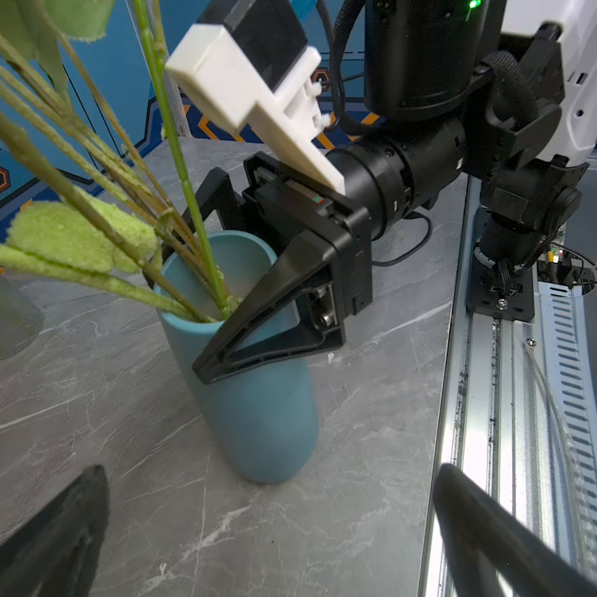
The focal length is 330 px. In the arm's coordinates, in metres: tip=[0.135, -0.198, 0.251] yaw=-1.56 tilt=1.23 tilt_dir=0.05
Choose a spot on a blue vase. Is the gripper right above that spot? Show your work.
Blue vase: pixel (259, 409)
Going straight down, the gripper lands at: (307, 581)
Gap right in the picture ≈ -0.020 m
Gap up in the picture ≈ 0.073 m
Picture right, in the arm's axes = (cos(yaw), sin(yaw)) = (cos(-1.56), sin(-1.56)) = (0.011, -1.000)
Picture up, in the arm's axes = (-sin(yaw), cos(yaw)) = (1.000, 0.011)
Move = gap right × picture right + gap up × picture up = -0.020 × (0.011, -1.000) + 0.073 × (1.000, 0.011) = (0.073, 0.021) m
Goal = tip + move = (0.135, -0.198) + (0.073, 0.021) = (0.208, -0.177) m
Length of the move = √(0.073² + 0.021²) = 0.076 m
Lined up (within 0.02 m)? 0.076 ≥ 0.02, so no
